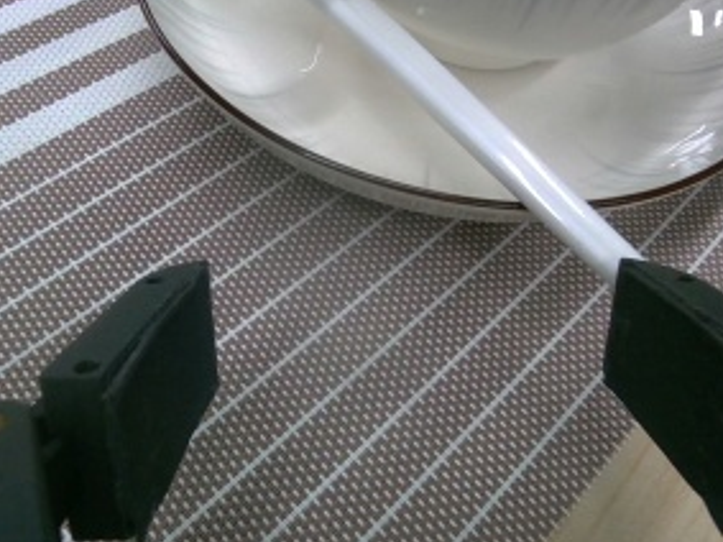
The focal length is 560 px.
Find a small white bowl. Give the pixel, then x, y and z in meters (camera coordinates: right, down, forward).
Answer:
[507, 3], at (0.029, -0.054, 0.111)

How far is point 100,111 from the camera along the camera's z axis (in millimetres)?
153

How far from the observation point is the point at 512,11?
0.368 ft

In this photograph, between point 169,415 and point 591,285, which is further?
point 591,285

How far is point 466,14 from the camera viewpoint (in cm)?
11.7

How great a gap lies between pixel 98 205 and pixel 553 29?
0.115 metres

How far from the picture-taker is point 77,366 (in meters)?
0.064

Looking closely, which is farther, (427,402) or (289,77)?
(289,77)

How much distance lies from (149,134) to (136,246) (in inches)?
1.40

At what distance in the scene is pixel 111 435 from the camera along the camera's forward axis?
0.063 m

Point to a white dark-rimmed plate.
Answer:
[238,93]

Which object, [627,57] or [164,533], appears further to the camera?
[627,57]

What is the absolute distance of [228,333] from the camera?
0.415 feet

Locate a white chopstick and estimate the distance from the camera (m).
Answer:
(456, 111), 0.100 m

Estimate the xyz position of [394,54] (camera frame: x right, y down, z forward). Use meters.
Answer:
(0.007, -0.043, 0.109)

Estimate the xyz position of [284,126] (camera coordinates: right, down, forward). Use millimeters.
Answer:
(-19, -36, 139)

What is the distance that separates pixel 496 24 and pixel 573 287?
66 millimetres

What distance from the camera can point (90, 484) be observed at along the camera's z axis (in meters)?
0.065

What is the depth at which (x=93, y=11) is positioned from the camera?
17.0 cm

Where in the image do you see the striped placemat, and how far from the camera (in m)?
(8, 159), 0.143 m

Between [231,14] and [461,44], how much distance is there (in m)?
0.072
